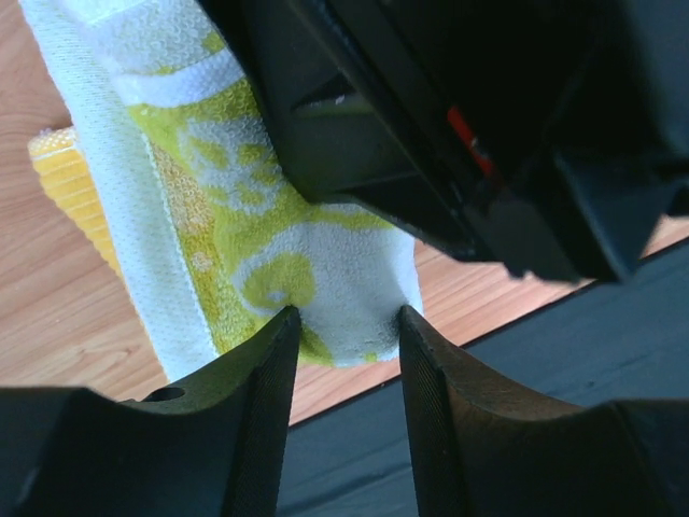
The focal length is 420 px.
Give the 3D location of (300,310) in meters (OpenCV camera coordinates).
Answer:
(-0.016, 0.016, 0.136)

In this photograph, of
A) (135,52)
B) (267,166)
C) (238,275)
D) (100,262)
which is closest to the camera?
(135,52)

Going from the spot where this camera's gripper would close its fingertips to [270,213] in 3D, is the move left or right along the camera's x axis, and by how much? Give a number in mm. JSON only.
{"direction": "left", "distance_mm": 21}

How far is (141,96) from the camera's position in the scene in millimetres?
88

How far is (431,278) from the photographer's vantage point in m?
0.174

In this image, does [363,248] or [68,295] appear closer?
[363,248]

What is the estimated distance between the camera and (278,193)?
0.372ft

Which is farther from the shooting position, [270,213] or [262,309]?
[262,309]

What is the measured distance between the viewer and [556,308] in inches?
7.45

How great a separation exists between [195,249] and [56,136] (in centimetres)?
5.1

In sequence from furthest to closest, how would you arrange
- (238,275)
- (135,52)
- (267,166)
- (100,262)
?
(100,262) > (238,275) > (267,166) > (135,52)

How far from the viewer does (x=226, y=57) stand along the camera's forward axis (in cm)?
8.4

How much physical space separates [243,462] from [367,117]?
0.207 ft

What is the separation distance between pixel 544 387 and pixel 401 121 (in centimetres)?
21.1

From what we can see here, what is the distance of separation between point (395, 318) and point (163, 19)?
101mm

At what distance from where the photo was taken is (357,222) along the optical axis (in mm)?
115

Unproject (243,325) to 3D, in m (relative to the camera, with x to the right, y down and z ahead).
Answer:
(-0.038, 0.023, 0.148)

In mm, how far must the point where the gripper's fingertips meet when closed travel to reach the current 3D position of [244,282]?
40

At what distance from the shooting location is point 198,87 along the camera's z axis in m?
0.087

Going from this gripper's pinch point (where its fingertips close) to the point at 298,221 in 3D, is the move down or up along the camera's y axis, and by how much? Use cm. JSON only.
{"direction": "up", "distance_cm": 3.2}

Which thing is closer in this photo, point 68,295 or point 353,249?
point 353,249

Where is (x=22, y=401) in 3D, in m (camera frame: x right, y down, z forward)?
(-0.026, 0.011, 0.033)

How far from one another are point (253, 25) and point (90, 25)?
0.101 ft

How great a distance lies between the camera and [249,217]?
0.385 feet

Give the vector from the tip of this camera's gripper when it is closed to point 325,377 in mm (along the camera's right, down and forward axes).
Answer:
(-11, 33, 46)

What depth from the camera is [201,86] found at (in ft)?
0.286

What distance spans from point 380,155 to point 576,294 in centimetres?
15.2
